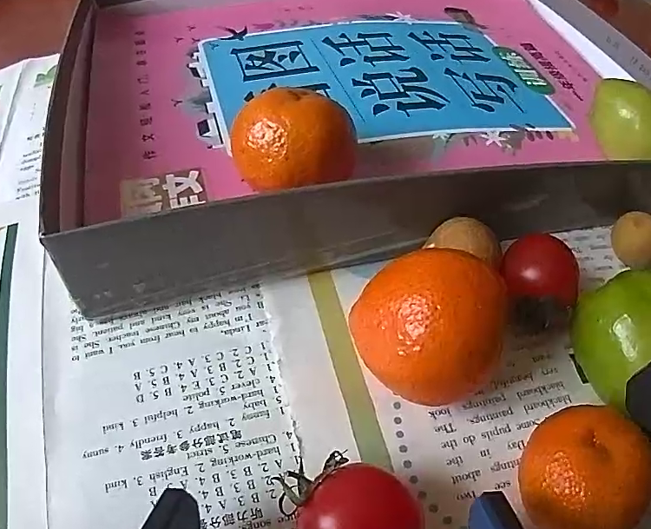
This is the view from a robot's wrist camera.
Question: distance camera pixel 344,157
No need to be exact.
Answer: Its depth is about 18 cm.

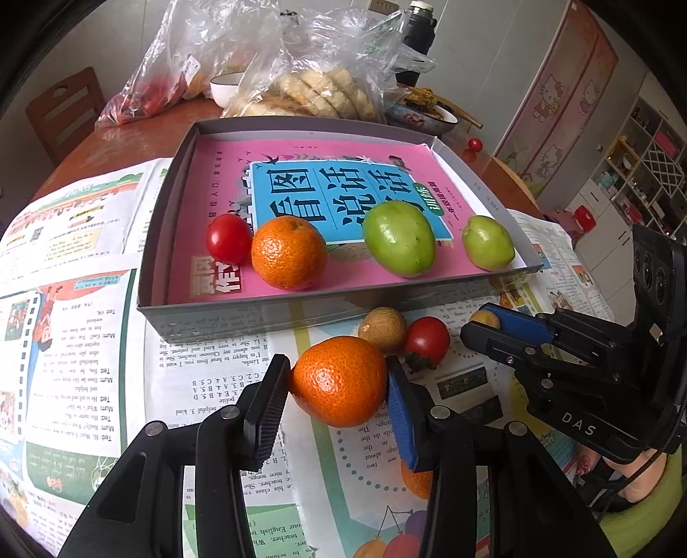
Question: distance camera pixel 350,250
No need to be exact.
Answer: Its depth is about 18 cm.

